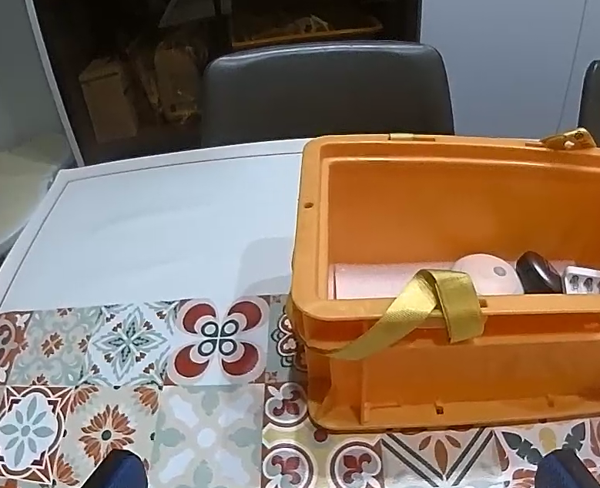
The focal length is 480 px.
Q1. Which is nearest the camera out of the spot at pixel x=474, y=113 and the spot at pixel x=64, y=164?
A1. the spot at pixel x=474, y=113

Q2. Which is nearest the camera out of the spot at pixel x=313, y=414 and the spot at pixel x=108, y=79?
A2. the spot at pixel x=313, y=414

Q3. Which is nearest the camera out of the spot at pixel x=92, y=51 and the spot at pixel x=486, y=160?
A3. the spot at pixel x=486, y=160

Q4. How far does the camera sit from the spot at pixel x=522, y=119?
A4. 104.0 centimeters

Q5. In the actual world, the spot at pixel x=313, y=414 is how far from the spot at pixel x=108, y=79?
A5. 107.7 centimeters

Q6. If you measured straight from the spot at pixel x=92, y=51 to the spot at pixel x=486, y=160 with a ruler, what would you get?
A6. 115.6 centimeters

